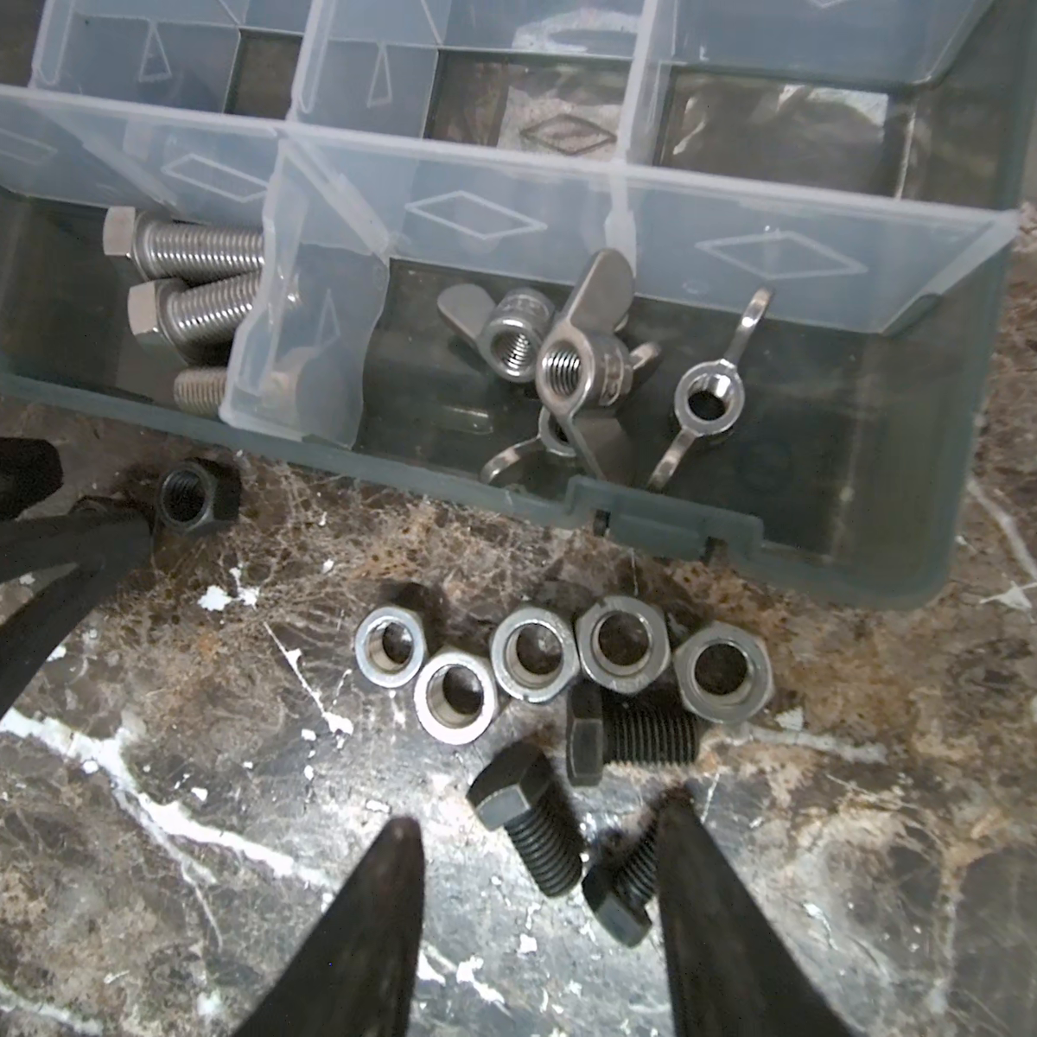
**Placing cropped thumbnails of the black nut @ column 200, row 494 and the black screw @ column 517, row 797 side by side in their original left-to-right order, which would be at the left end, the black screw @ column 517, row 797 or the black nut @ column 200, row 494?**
the black nut

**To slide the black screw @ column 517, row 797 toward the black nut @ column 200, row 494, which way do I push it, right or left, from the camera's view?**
left

